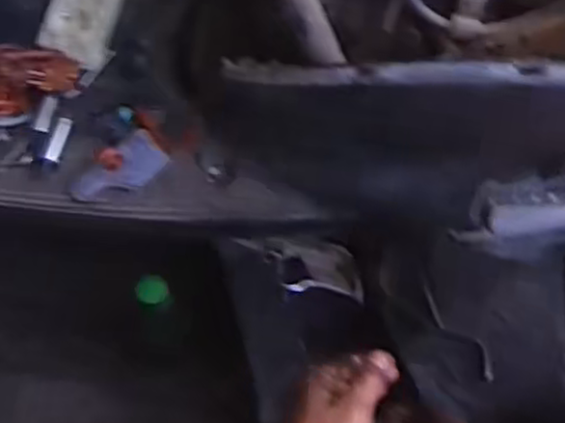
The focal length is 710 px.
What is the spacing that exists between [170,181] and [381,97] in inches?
8.77

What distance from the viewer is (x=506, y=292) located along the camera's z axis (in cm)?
96.4

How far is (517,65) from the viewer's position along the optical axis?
427 millimetres

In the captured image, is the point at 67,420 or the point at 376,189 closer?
the point at 376,189

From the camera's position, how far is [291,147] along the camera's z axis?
575 mm

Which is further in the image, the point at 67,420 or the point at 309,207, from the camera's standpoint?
the point at 67,420

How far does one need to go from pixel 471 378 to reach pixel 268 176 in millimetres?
414

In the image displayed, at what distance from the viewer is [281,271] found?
0.658 meters

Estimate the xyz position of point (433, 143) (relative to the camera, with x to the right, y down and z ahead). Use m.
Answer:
(0.108, -0.050, 0.510)

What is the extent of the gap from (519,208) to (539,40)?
0.116 m

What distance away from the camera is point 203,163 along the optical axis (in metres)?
0.631

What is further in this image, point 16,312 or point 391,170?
point 16,312

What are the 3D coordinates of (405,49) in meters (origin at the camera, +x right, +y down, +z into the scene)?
(0.099, -0.131, 0.565)

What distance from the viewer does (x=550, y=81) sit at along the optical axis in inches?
16.64

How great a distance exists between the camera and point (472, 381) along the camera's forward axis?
86.7 cm

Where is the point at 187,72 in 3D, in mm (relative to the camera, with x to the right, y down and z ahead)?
(-98, -145, 721)

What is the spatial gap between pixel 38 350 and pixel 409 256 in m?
0.438

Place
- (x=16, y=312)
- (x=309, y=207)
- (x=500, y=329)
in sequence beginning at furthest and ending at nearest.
(x=500, y=329) > (x=16, y=312) > (x=309, y=207)

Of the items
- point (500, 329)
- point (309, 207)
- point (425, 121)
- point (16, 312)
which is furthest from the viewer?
point (500, 329)

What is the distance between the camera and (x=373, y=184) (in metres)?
0.529

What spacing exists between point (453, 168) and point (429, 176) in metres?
0.018

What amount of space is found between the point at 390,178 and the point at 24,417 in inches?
20.30

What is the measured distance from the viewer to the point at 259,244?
26.48 inches
